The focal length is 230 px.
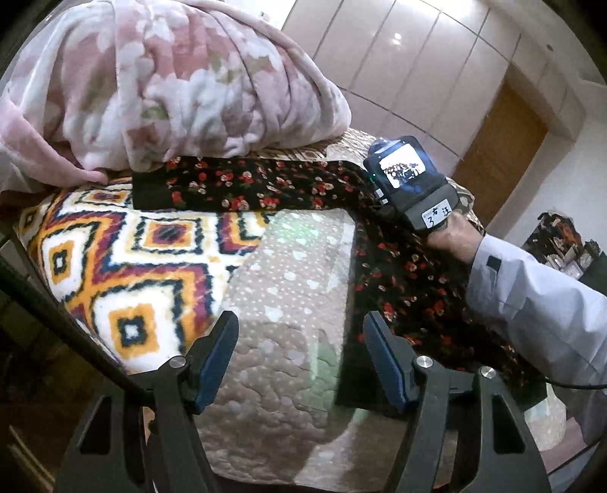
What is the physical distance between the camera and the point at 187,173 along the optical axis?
304mm

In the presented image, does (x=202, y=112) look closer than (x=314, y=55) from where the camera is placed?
Yes

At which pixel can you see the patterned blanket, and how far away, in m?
(125, 266), 0.171 m

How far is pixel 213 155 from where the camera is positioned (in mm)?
367

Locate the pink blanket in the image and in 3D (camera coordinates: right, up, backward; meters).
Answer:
(170, 87), at (-0.177, 0.224, -0.217)

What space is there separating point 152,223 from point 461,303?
0.452 metres

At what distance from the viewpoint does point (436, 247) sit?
28.7cm

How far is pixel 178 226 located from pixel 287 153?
384 millimetres

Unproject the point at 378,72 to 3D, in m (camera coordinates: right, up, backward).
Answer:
(0.690, 1.631, -1.547)

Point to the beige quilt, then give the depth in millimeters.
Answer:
(288, 288), 233 millimeters

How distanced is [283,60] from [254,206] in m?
0.292

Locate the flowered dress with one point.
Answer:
(398, 273)

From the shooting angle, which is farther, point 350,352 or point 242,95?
point 242,95

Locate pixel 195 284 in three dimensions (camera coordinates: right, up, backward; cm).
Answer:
(-9.8, -2.8, -19.8)

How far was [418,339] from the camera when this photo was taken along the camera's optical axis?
0.704 feet

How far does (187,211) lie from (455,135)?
2.424m

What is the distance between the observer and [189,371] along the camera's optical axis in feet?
0.226

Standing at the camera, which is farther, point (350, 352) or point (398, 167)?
point (398, 167)

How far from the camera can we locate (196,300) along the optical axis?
184mm

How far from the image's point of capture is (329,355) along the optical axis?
189 millimetres

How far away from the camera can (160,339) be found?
15.0cm
